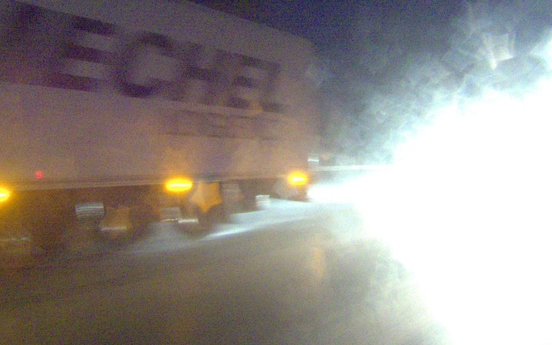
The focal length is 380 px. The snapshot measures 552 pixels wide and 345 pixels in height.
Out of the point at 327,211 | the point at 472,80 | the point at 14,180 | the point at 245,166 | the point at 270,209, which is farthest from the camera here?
the point at 472,80

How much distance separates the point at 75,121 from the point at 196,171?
210 centimetres

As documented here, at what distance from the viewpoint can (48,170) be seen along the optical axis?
4780 mm

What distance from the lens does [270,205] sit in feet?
25.4

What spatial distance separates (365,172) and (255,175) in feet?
81.9

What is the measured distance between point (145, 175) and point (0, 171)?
6.32ft

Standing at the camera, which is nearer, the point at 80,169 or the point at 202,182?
the point at 80,169

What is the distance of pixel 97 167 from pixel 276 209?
3730 mm

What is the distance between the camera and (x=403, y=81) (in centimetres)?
6390

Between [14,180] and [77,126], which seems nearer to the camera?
[14,180]

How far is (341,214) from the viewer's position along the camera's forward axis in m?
9.65

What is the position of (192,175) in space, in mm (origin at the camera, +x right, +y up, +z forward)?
(-1414, -62, 6345)

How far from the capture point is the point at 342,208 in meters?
10.7

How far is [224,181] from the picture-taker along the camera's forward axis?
685 centimetres

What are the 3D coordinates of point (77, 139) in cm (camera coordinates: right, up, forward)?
(-278, 43, 507)

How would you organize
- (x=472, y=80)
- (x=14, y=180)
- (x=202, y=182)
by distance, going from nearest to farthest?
(x=14, y=180) → (x=202, y=182) → (x=472, y=80)

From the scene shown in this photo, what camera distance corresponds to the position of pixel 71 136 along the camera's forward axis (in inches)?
195

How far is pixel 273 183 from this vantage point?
776cm

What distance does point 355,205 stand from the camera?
11.4 meters

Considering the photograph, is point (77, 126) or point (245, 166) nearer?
point (77, 126)

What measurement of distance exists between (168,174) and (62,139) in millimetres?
1670

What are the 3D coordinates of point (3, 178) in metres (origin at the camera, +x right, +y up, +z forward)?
(-3.35, -0.08, 4.40)

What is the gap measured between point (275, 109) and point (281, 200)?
1801 mm
